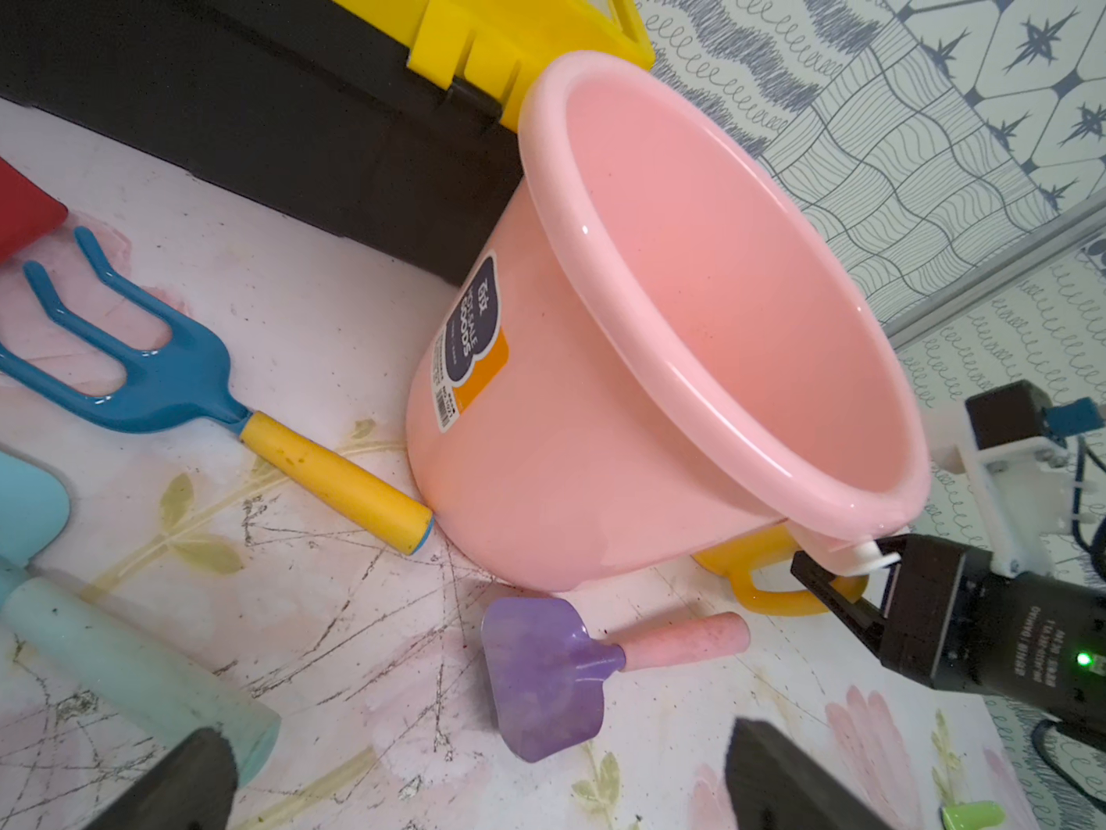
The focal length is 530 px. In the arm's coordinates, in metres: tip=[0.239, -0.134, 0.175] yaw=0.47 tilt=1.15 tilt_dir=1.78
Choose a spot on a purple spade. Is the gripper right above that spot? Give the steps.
Purple spade: pixel (550, 666)
Where the gripper would land: (281, 807)
Offset right in the image ≈ 0.128 m
Offset up in the image ≈ 0.064 m
Image right, in the arm's axes = (cos(yaw), sin(yaw)) = (cos(0.47), sin(0.47)) = (0.892, 0.453)
Image up, in the arm's axes = (-sin(yaw), cos(yaw)) = (-0.453, 0.892)
Move = offset right * image right + offset up * image up = 0.128 * (0.892, 0.453) + 0.064 * (-0.453, 0.892) = (0.085, 0.115) m
Target = tip + move = (0.239, -0.134) + (0.085, 0.115) = (0.324, -0.019) m
Distance to move = sqrt(0.085^2 + 0.115^2) = 0.143 m
Lined up (within 0.02 m)? 0.143 >= 0.02, so no
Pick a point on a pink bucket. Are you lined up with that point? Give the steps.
Pink bucket: pixel (659, 395)
Where the gripper would land: (281, 807)
Offset right in the image ≈ 0.045 m
Offset up in the image ≈ 0.084 m
Image right, in the arm's axes = (cos(yaw), sin(yaw)) = (cos(0.47), sin(0.47)) = (0.892, 0.453)
Image up, in the arm's axes = (-sin(yaw), cos(yaw)) = (-0.453, 0.892)
Move = offset right * image right + offset up * image up = 0.045 * (0.892, 0.453) + 0.084 * (-0.453, 0.892) = (0.002, 0.095) m
Target = tip + move = (0.239, -0.134) + (0.002, 0.095) = (0.241, -0.039) m
Distance to move = sqrt(0.002^2 + 0.095^2) = 0.095 m
Lined up (within 0.02 m)? 0.095 >= 0.02, so no
